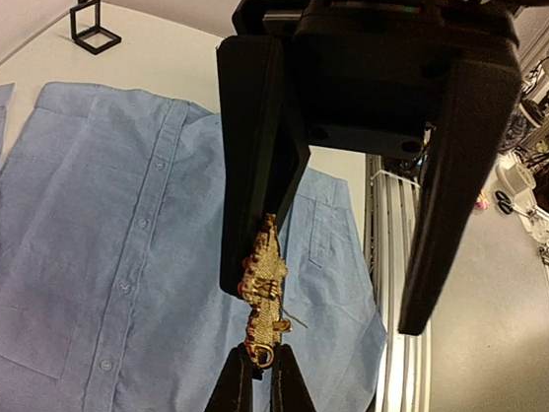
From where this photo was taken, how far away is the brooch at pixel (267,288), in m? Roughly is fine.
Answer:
About 0.10 metres from the camera.
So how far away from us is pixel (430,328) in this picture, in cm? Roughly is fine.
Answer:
Depth: 43 centimetres.
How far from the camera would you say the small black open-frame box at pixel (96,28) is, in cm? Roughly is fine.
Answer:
Looks like 55 centimetres.
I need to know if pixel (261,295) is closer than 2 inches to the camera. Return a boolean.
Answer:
False
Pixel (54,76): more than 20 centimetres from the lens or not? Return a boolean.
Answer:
True
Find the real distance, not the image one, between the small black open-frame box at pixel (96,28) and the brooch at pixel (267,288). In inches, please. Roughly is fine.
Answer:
I'd say 27 inches.
